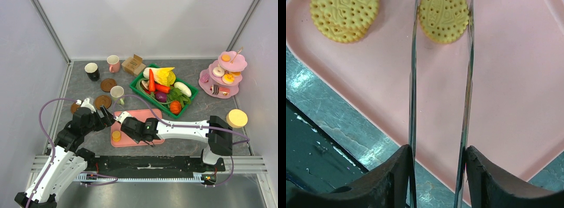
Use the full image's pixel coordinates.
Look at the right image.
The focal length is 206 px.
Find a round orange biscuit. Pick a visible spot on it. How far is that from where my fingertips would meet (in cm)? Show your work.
Where the fingertips would meet: pixel (437, 150), depth ≈ 14.9 cm
Round orange biscuit: pixel (442, 20), depth ≈ 18.6 cm
Forward = object depth - fingertip depth = 18.6 - 14.9 = 3.7 cm
Right of the fingertips ≈ 0.4 cm
Down from the fingertips ≈ -11.5 cm
Distance = √(forward² + right² + down²) = √(3.7² + 0.4² + (-11.5)²) = 12.1 cm
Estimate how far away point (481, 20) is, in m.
0.203
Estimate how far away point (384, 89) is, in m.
0.209
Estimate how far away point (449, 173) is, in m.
0.253
